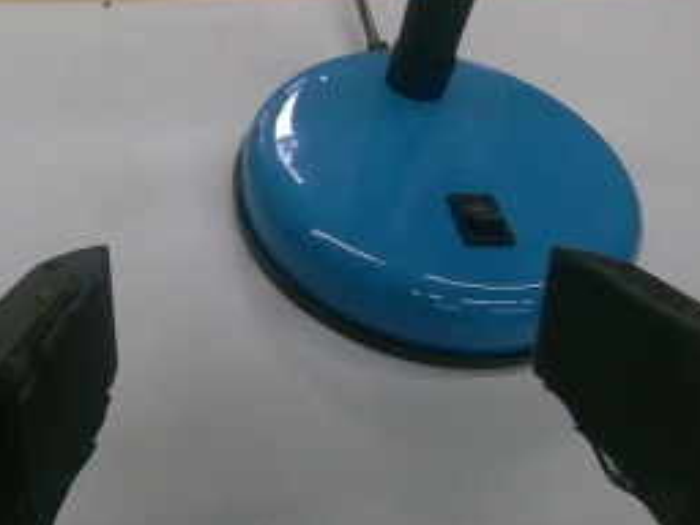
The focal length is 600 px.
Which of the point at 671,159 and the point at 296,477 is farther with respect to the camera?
the point at 671,159

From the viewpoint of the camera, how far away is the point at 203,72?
26.1cm

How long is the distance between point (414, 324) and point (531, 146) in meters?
0.09

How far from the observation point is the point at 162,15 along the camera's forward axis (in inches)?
11.28

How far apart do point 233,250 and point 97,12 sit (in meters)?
0.17

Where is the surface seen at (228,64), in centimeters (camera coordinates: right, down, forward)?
(-5.6, -9.1, 26.8)

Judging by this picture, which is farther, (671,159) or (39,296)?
(671,159)

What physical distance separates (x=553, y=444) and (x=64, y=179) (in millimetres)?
182

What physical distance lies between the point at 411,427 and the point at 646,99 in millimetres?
222

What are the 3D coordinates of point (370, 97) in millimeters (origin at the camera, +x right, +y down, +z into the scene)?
(7, -62, 226)

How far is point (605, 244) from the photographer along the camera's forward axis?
0.648 feet

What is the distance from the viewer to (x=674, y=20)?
1.215 ft

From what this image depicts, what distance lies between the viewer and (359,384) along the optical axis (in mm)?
175

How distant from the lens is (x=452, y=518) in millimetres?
155

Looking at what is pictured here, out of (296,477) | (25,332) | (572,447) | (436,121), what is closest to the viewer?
(25,332)

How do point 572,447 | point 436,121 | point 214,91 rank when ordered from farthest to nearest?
point 214,91, point 436,121, point 572,447

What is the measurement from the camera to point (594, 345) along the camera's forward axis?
0.09 metres

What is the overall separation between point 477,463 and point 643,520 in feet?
0.15

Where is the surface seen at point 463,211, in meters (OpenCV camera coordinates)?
(0.034, -0.016, 0.190)

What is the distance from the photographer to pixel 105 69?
0.822 feet

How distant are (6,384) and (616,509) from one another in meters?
0.16

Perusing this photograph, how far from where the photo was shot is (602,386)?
0.294ft

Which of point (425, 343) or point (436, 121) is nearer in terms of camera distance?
point (425, 343)
